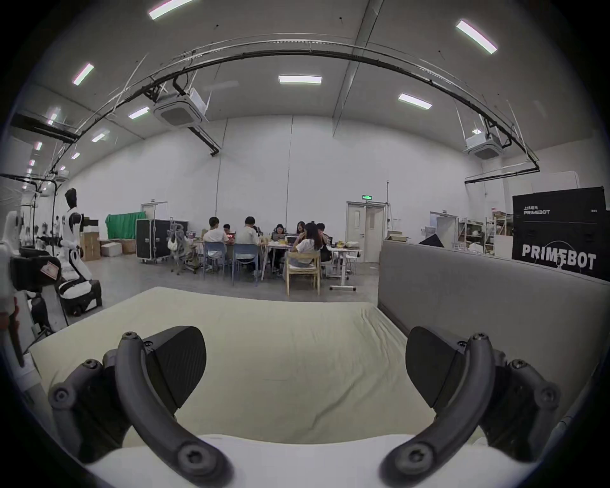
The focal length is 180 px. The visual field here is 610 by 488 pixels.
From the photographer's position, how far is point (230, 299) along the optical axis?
1339 millimetres

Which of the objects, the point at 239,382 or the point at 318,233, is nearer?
the point at 239,382

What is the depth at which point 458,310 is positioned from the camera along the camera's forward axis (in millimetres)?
501

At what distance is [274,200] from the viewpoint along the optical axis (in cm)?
607.8

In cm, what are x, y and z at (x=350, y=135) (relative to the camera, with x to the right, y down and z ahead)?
(175.1, -416.3, 597.3)

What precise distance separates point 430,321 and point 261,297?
8.215 feet

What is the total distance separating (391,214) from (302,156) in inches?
153.53

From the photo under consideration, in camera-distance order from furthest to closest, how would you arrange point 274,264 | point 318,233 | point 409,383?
point 274,264 → point 318,233 → point 409,383

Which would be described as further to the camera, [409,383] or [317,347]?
[317,347]

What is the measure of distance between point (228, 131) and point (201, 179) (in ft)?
7.156

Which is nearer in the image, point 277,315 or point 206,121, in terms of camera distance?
point 277,315

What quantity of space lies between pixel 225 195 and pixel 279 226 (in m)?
2.654

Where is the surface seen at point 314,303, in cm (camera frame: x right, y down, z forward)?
(7.1, 46.4, 137.6)

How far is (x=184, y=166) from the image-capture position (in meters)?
5.849

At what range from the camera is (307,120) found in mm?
5877

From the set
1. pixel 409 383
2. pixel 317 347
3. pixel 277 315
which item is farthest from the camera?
pixel 277 315

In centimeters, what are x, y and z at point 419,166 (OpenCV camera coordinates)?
(477.0, -328.1, 613.4)

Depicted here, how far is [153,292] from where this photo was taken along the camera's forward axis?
47.03 inches

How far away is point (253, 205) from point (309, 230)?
12.724ft

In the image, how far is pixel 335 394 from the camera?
1.619 feet

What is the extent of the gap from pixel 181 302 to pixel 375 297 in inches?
111.03

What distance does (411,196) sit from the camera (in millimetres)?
6233

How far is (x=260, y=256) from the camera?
356.6 cm
